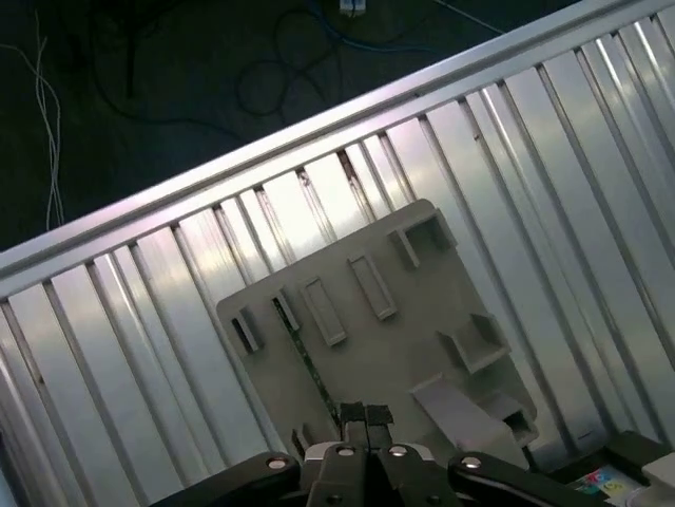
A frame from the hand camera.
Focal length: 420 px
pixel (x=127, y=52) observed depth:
118.6cm
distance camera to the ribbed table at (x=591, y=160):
37.6cm
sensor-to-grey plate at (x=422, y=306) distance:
35.8cm
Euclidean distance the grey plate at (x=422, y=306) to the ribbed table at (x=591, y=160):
20.6cm
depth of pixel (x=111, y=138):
118.5cm
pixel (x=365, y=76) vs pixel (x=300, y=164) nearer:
pixel (x=300, y=164)
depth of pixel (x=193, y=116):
119.1cm
